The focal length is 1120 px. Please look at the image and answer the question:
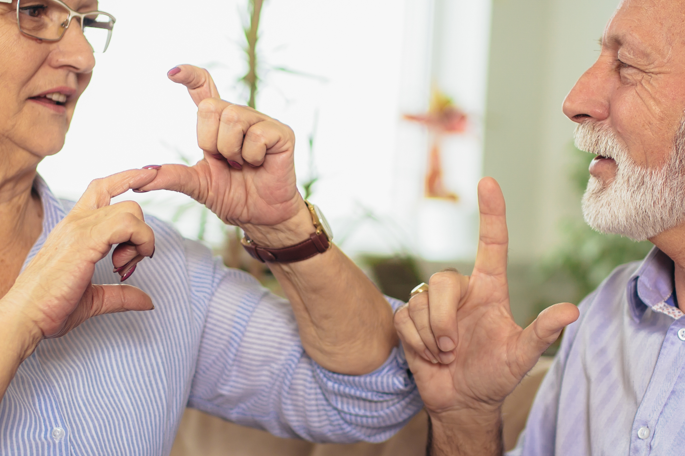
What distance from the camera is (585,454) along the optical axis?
4.35 feet

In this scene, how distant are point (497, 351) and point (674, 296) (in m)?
0.25

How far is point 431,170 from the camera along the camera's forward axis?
5.31 metres

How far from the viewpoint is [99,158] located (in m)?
3.39

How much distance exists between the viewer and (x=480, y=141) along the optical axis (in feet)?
18.1

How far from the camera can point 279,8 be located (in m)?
4.44

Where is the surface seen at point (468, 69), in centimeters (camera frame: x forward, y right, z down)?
(550, 62, -77)

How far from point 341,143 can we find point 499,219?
376 centimetres

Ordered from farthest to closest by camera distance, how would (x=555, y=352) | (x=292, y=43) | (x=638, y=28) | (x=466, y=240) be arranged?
1. (x=466, y=240)
2. (x=292, y=43)
3. (x=555, y=352)
4. (x=638, y=28)

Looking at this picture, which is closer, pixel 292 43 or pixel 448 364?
pixel 448 364

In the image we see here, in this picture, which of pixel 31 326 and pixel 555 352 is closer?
pixel 31 326

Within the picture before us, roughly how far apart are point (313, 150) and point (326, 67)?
1.51 ft

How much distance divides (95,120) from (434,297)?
7.53 ft

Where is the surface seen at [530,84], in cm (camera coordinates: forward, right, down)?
(586, 98, -74)

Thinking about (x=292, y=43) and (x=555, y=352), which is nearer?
(x=555, y=352)

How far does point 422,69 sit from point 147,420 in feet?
13.8

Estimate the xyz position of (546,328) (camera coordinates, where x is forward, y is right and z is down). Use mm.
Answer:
(1196, 220, 109)

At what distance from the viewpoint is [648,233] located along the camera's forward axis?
1.27 metres

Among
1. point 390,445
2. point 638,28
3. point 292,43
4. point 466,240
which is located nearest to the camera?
point 638,28

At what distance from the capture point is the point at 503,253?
1.27 metres

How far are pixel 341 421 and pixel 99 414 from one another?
0.31 metres

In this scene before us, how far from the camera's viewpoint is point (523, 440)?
57.4 inches

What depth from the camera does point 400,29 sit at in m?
5.30
